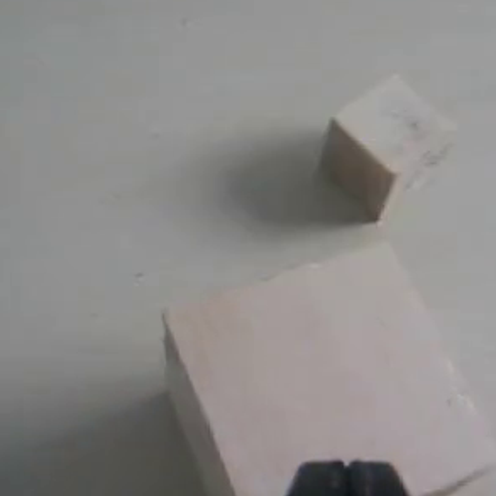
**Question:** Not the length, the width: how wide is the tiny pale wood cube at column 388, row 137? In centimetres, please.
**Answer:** approximately 5.1cm

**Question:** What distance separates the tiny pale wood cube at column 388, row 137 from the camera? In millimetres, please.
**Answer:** approximately 350mm

